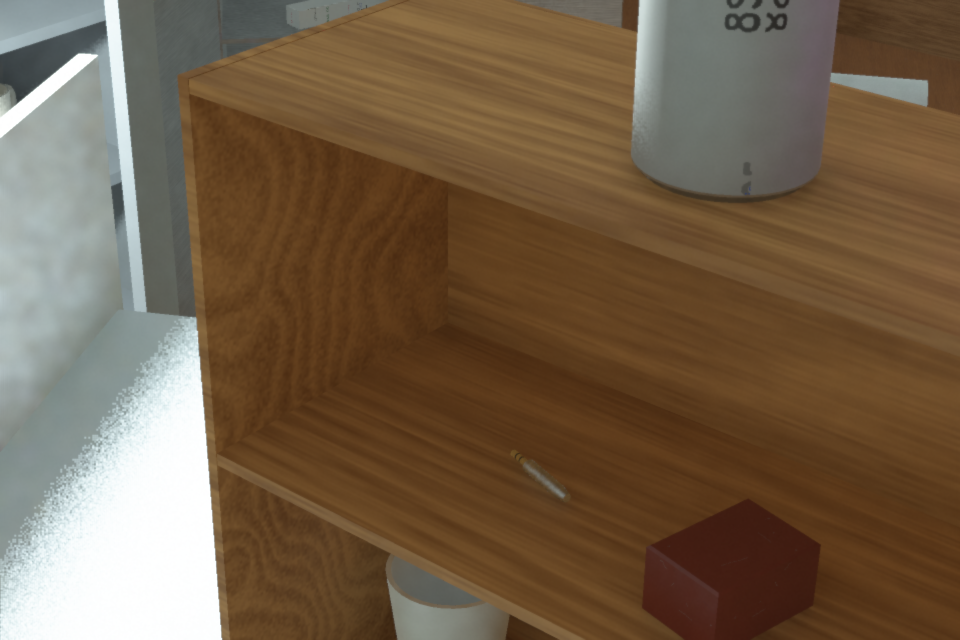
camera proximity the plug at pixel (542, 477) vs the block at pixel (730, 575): block
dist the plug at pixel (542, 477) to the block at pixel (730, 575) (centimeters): 14.0
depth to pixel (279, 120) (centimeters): 72.8
